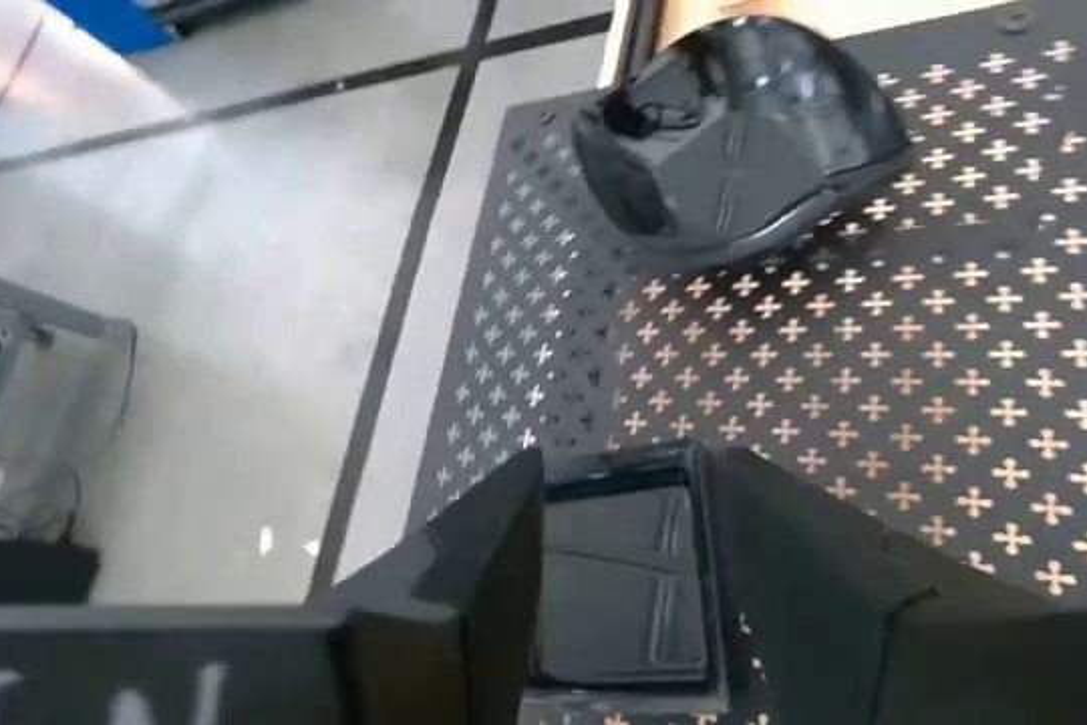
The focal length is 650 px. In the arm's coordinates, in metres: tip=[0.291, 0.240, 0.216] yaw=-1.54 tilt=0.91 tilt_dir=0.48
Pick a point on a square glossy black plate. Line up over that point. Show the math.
Square glossy black plate: pixel (612, 574)
Spot straight below the gripper: (773, 560)
Offset right in the picture ≈ -0.039 m
Offset up in the picture ≈ -0.004 m
Picture right, in the arm's axes = (cos(yaw), sin(yaw)) = (cos(-1.54), sin(-1.54)) = (0.031, -1.000)
Picture up, in the arm's axes = (-sin(yaw), cos(yaw)) = (1.000, 0.031)
Move = offset right × picture right + offset up × picture up = -0.039 × (0.031, -1.000) + (-0.004) × (1.000, 0.031) = (-0.005, 0.039) m
Target = tip + move = (0.291, 0.240) + (-0.005, 0.039) = (0.286, 0.279) m
Length of the move = √((-0.005)² + 0.039²) = 0.039 m
Already lined up (within 0.02 m)? 0.039 ≥ 0.02, so no
